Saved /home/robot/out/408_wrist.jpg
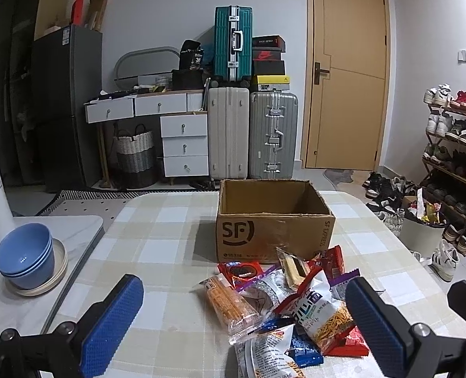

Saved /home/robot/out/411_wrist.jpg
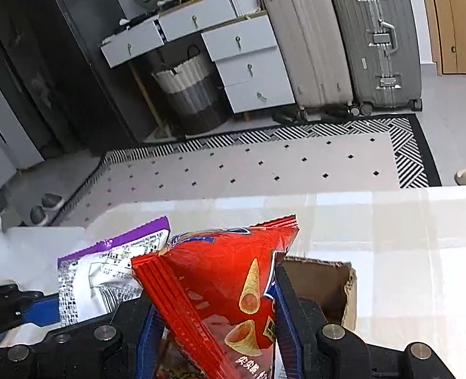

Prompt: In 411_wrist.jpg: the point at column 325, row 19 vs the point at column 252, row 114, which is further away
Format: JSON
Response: {"estimate": "point at column 252, row 114"}

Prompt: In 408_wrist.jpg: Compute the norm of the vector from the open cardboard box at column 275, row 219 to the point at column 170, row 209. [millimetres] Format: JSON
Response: {"estimate_mm": 347}

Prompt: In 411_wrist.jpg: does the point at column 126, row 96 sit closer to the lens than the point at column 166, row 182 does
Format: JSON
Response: {"estimate": false}

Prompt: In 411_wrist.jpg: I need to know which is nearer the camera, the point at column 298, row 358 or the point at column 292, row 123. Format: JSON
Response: {"estimate": "point at column 298, row 358"}

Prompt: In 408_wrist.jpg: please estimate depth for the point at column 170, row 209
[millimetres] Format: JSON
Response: {"estimate_mm": 645}

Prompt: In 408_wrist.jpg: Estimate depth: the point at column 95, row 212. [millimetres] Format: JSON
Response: {"estimate_mm": 1657}

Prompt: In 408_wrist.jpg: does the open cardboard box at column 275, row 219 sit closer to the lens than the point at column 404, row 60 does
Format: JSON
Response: {"estimate": true}

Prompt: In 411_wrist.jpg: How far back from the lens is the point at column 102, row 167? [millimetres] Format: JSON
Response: {"estimate_mm": 2056}

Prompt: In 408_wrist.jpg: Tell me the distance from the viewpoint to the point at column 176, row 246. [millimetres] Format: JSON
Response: {"estimate_mm": 497}

